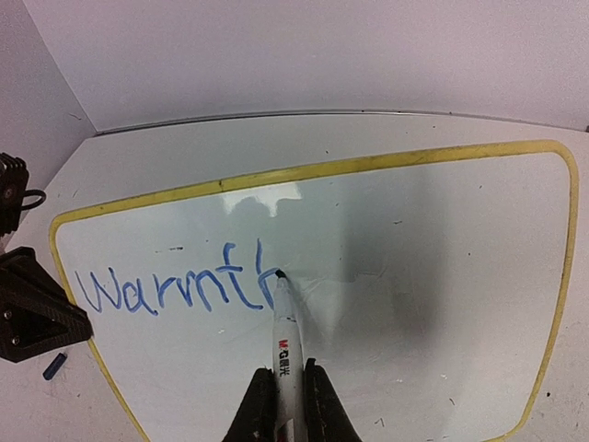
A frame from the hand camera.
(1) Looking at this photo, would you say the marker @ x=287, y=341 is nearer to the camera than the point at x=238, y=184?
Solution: Yep.
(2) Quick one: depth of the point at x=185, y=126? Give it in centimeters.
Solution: About 58.1 cm.
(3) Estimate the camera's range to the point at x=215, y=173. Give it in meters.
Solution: About 0.466 m.
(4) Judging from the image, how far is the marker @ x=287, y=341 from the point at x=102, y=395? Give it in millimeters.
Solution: About 308 mm.
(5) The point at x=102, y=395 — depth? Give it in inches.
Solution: About 10.9 in.
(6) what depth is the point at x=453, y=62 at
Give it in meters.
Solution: About 0.402 m.
